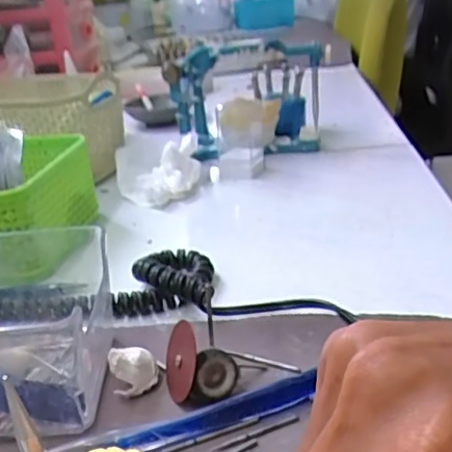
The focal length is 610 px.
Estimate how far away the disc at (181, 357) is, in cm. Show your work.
Opposite edges: (184, 320), (177, 404)
Actual size ≈ 3.9 cm
Size in pixels = √((184 - 177)² + (404 - 320)²) = 84 px
Depth = focal length · actual size / size in pixels = 610 · 3.9 / 84 = 28.3 cm
